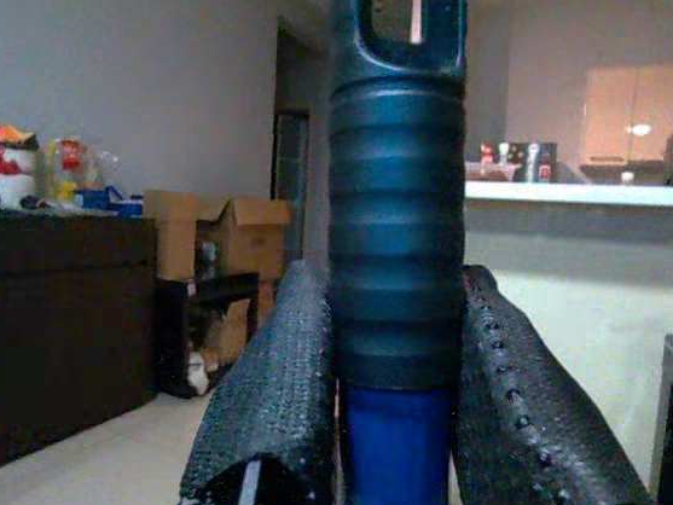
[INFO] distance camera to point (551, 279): 44 inches.
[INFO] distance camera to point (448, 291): 3 inches.
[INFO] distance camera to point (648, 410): 41 inches.
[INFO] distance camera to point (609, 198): 35 inches.
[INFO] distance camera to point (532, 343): 3 inches.
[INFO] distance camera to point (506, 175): 47 inches.
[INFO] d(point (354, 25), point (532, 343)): 2 inches.
